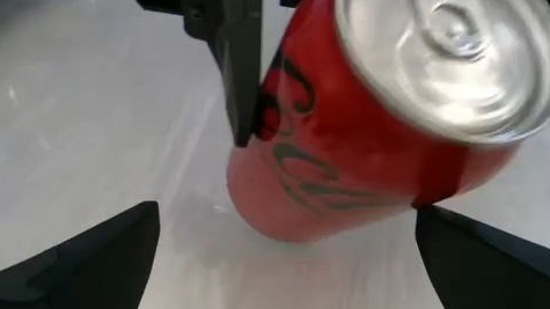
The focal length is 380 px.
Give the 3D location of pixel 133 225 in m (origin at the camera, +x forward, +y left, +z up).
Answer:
(0.086, 0.033, -0.017)

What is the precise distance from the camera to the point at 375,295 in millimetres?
175

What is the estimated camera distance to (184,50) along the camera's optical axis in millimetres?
292

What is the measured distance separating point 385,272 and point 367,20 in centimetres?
13.3

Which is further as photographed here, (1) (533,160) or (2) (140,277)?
(1) (533,160)

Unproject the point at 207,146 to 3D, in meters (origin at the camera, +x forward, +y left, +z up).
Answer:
(0.224, 0.041, 0.005)

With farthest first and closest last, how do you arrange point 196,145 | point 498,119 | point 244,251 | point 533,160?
point 533,160
point 196,145
point 244,251
point 498,119

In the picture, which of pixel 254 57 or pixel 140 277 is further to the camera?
pixel 254 57

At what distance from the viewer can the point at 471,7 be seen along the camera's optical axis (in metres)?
0.095

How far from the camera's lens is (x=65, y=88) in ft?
0.805

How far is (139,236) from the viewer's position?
0.089 m

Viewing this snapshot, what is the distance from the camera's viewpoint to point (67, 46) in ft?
0.913

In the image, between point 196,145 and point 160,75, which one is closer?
point 196,145

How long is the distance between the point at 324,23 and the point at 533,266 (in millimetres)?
65

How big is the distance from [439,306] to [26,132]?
24.3cm

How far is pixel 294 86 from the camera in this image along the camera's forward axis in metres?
0.098

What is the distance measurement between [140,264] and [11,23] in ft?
1.004

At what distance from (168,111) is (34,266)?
18.6cm

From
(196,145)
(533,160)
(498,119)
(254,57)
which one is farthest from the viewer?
(533,160)

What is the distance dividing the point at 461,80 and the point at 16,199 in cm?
20.3

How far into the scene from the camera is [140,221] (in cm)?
8.9

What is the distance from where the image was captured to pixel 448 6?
93 mm

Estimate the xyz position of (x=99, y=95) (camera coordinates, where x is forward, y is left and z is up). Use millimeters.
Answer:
(244, 119, 40)
